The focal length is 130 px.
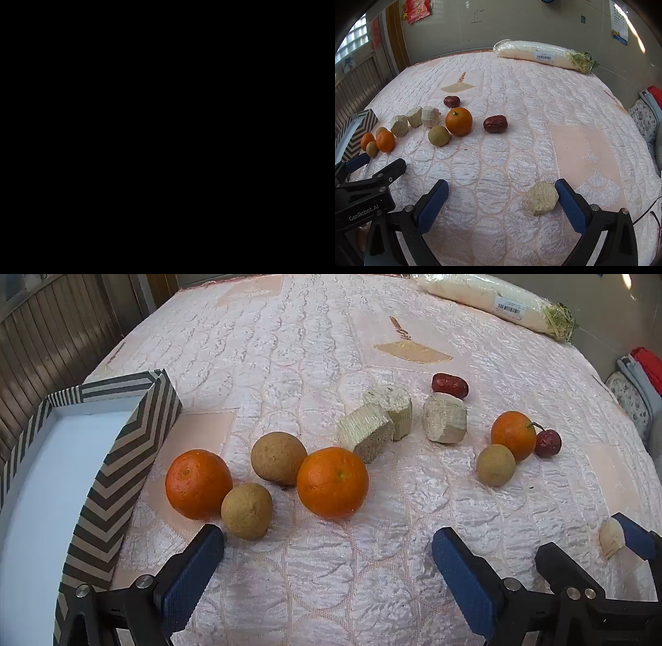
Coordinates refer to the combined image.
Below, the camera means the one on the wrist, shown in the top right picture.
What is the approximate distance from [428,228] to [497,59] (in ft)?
1.404

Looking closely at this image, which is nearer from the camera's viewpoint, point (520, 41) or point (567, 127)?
point (567, 127)

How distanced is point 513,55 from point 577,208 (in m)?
0.396

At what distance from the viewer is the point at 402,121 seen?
14.0 cm

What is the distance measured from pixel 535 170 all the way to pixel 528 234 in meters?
0.062

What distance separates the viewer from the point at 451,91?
0.216 meters

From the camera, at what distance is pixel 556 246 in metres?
0.074

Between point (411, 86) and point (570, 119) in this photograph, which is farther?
point (411, 86)

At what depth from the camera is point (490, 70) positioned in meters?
0.271

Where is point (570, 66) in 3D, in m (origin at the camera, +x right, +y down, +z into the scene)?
(0.215, -0.236, 0.281)

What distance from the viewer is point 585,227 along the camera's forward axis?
0.167 feet

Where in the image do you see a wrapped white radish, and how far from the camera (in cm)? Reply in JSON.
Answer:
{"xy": [543, 54], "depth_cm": 27.4}

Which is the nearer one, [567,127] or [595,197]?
[595,197]

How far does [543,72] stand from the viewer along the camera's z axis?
26.3cm

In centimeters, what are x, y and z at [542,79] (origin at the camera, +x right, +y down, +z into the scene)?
(9.5, -14.4, 23.8)

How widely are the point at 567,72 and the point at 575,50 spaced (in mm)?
431

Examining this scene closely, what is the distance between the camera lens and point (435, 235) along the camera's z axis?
0.267 feet

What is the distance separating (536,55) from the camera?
283 mm

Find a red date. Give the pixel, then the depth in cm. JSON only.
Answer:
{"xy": [495, 123], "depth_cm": 14.0}
